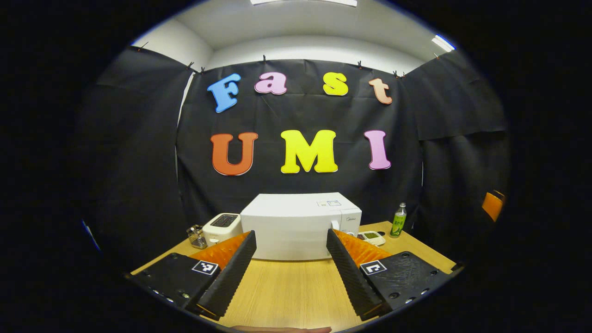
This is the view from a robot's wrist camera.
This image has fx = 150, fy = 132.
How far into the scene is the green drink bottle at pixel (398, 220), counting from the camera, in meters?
~0.497 m
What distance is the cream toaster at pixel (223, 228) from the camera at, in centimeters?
~43.4 cm
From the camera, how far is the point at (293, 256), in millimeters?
~422 mm
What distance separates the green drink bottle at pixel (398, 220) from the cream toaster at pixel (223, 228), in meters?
~0.713 m
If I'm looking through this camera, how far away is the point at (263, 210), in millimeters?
~443 mm
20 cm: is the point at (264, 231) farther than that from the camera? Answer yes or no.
Yes
